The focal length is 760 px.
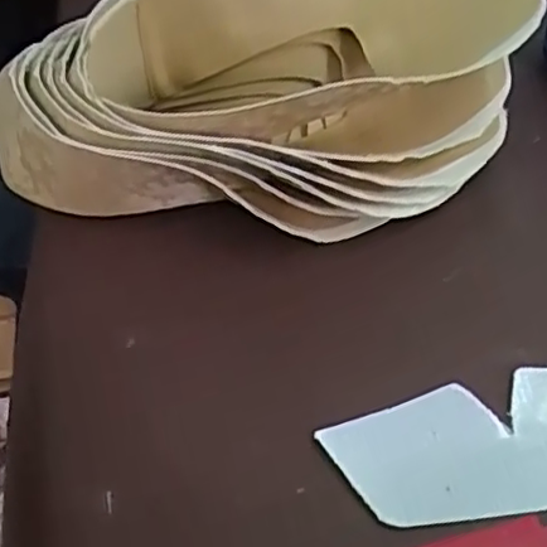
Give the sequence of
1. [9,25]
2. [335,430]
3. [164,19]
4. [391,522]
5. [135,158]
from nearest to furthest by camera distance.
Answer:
[391,522] → [335,430] → [135,158] → [164,19] → [9,25]

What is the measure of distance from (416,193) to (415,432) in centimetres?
14.5

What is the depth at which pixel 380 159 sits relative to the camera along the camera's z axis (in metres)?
0.386

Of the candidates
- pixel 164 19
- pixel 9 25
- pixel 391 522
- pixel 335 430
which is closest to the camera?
pixel 391 522

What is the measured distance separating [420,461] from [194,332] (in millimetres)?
137

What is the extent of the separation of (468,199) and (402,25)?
0.101 meters

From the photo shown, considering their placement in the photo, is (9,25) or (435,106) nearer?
(435,106)

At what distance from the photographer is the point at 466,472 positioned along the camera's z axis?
0.287 m

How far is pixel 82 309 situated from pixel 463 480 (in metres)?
0.253

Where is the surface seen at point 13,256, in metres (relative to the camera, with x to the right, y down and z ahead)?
(-0.252, -0.016, 0.739)

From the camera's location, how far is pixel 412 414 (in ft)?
1.013

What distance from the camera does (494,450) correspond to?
0.968 ft

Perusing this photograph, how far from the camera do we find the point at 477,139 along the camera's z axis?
0.422m

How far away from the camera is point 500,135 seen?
1.414ft

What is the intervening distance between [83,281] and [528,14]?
0.280m

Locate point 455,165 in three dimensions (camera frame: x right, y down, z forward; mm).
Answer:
(97, -57, 409)

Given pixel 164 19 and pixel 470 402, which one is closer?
pixel 470 402

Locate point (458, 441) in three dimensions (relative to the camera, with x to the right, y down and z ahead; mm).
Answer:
(74, 67, 298)

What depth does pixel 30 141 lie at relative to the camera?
15.63 inches

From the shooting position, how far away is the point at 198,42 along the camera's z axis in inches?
18.61

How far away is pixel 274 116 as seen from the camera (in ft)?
1.244

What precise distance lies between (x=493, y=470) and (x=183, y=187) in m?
0.207

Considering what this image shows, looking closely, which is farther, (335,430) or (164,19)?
(164,19)
